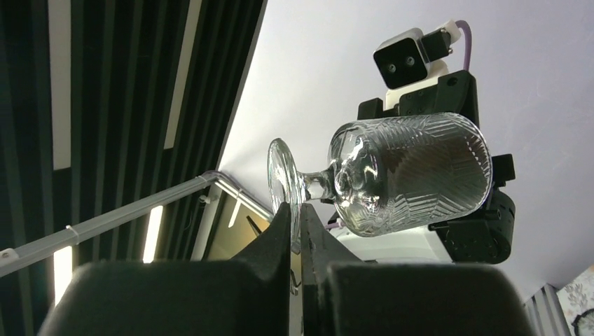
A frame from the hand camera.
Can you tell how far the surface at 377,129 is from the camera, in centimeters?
approx. 18 centimeters
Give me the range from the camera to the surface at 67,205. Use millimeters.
approx. 1916 millimeters
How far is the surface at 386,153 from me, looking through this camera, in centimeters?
approx. 17 centimeters
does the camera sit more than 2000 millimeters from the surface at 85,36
no
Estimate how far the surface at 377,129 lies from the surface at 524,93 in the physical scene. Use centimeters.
approx. 59 centimeters
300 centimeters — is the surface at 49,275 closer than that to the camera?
yes
